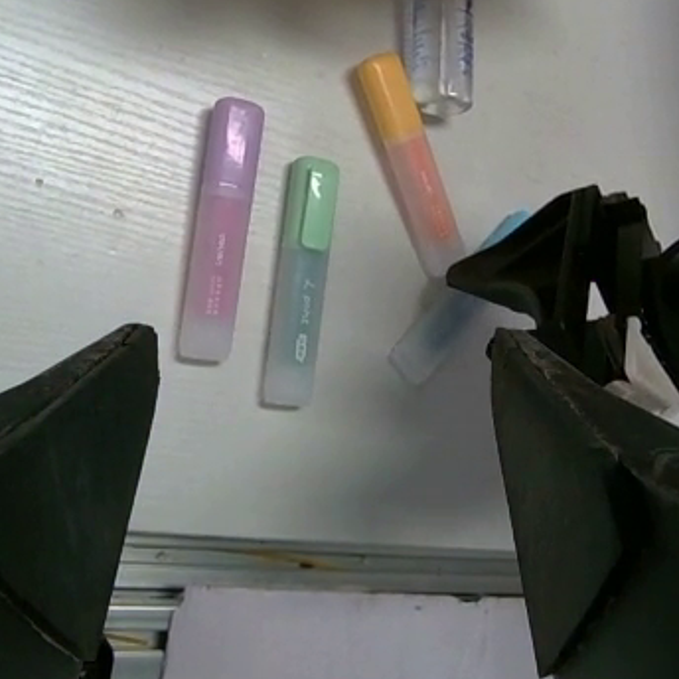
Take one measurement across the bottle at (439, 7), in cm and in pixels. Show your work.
Actual size: about 3.4 cm
Edge pixels: (409, 7), (472, 7)
Size in the image = 472 - 409 = 63 px
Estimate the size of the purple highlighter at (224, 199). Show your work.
Actual size: about 11.7 cm
Edge pixels: (202, 359), (239, 99)
Size in the image = sqrt((239 - 202)^2 + (359 - 99)^2) = 263 px
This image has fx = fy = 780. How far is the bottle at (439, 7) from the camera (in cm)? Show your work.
Depth = focal length * actual size / size in the image = 780 * 3.4 / 63 = 42.1 cm
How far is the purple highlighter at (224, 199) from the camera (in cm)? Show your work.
Depth = focal length * actual size / size in the image = 780 * 11.7 / 263 = 34.7 cm
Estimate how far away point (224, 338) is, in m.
0.35
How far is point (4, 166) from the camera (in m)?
0.32
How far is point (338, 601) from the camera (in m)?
0.37
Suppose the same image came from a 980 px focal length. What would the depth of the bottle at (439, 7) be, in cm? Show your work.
Depth = focal length * actual size / size in the image = 980 * 3.4 / 63 = 52.9 cm
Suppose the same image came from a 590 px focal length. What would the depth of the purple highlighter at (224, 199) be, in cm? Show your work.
Depth = focal length * actual size / size in the image = 590 * 11.7 / 263 = 26.2 cm
